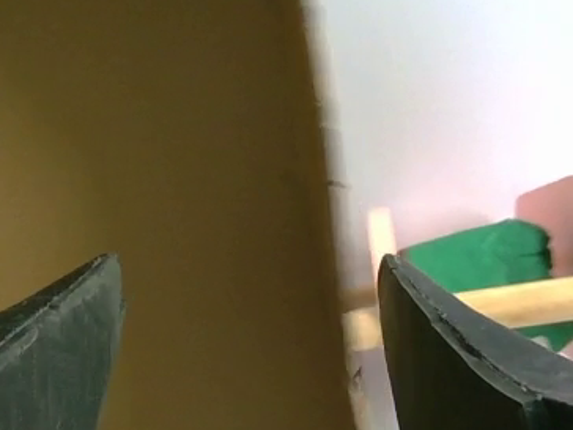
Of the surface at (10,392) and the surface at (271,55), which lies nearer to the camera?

The surface at (10,392).

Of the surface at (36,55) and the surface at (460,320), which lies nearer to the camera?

The surface at (460,320).

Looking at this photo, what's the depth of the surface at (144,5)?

206 mm.

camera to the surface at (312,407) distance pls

219 mm.

